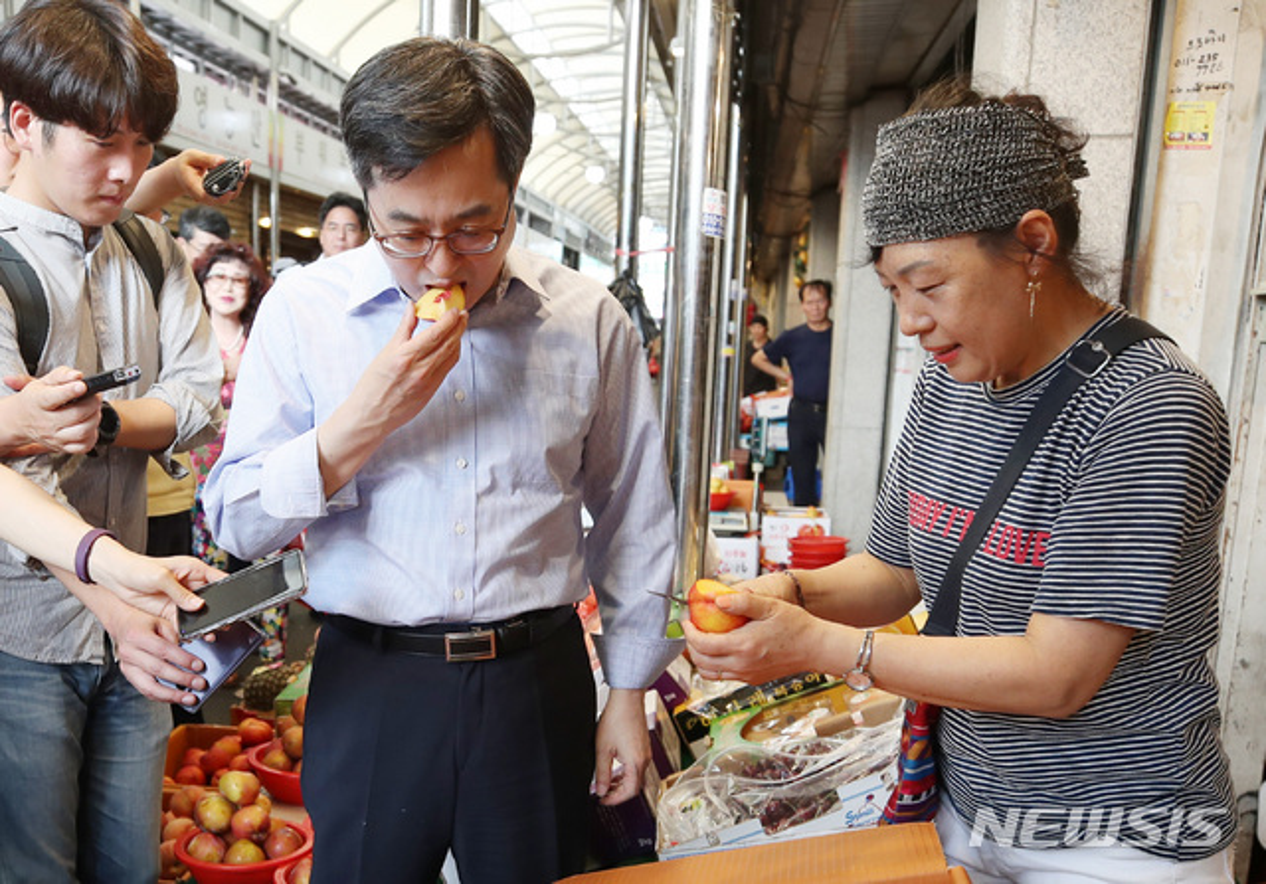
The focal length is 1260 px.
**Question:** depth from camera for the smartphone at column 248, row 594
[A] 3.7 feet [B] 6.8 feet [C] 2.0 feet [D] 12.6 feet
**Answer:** A

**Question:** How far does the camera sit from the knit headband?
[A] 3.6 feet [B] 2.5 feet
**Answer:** A

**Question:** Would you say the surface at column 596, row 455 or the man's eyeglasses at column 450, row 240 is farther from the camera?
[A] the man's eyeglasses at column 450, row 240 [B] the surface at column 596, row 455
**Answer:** B

